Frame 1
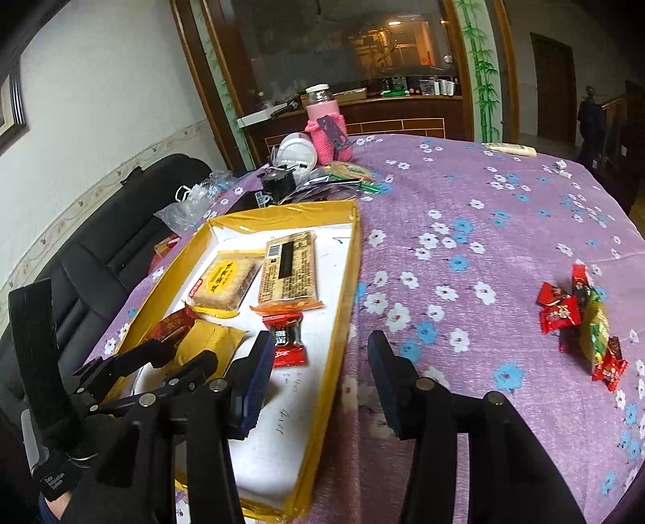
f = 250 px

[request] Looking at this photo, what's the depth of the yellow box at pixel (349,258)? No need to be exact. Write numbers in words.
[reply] twenty-two centimetres
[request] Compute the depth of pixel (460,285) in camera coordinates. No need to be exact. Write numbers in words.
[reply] twenty-one centimetres
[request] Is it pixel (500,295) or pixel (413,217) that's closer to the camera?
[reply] pixel (500,295)
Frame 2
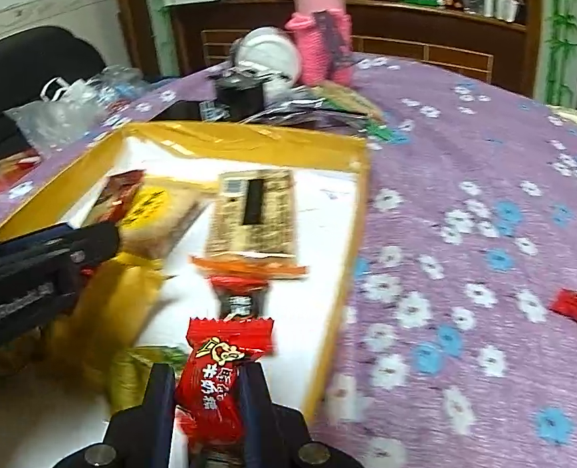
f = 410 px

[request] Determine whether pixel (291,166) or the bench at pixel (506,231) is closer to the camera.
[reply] the bench at pixel (506,231)
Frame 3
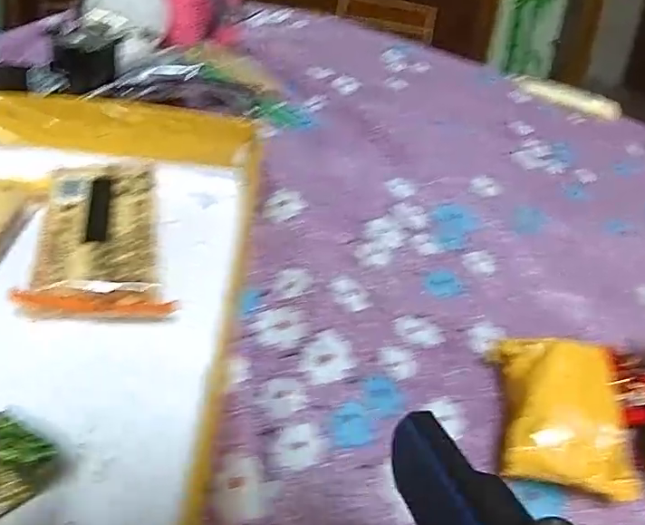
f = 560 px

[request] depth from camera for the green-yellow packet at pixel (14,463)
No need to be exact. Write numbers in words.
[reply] fifteen centimetres
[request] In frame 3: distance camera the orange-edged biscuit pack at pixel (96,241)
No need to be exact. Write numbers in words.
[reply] twenty-four centimetres
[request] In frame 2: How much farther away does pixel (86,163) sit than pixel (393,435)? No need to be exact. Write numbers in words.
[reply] fifteen centimetres
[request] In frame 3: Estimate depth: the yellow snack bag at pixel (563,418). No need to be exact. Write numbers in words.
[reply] twenty centimetres
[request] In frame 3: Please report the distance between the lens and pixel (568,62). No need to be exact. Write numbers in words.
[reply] one hundred twenty-three centimetres
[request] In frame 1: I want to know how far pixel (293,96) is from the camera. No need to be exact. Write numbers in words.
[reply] one hundred twenty-one centimetres
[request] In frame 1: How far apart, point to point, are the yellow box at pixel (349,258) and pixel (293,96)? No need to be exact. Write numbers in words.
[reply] one hundred forty-five centimetres
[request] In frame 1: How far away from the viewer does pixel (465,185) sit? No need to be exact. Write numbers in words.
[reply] thirty-four centimetres
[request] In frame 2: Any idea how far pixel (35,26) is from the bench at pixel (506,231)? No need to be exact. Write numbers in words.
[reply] one hundred seventy centimetres
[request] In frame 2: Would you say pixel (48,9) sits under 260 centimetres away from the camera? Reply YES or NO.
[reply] YES
